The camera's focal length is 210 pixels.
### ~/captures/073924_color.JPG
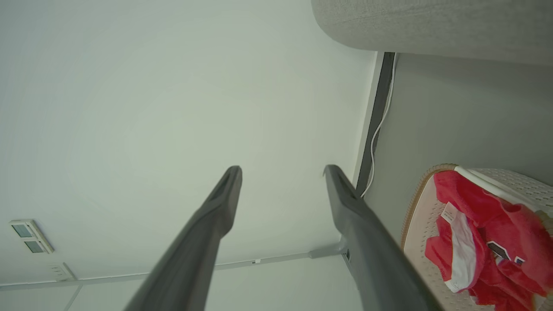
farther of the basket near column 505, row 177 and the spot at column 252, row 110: the spot at column 252, row 110
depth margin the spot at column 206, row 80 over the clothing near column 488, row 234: 254 mm
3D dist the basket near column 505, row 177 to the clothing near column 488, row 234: 91 mm
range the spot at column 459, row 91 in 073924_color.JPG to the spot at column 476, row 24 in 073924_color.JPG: 381 mm
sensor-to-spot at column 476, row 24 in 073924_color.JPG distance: 136 mm
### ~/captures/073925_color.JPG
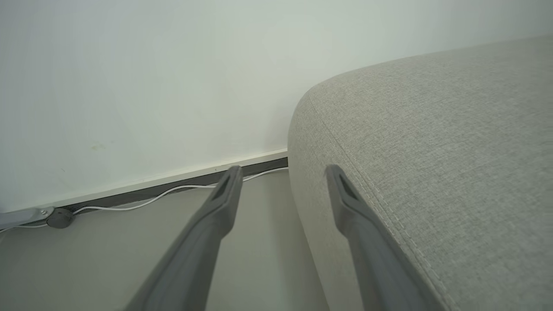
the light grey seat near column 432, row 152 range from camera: 164 mm
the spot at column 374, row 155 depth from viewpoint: 187 mm
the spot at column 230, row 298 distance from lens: 387 mm
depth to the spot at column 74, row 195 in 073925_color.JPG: 550 mm
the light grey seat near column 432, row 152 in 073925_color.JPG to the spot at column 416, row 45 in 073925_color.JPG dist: 431 mm
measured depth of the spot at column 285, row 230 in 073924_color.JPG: 857 mm
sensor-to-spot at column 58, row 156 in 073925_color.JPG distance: 474 mm
